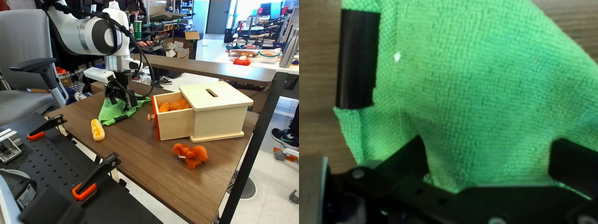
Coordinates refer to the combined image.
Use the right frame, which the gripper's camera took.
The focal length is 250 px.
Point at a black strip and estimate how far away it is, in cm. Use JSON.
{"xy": [357, 60], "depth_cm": 12.5}
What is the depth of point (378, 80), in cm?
13.3
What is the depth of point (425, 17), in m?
0.123
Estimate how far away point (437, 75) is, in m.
0.125
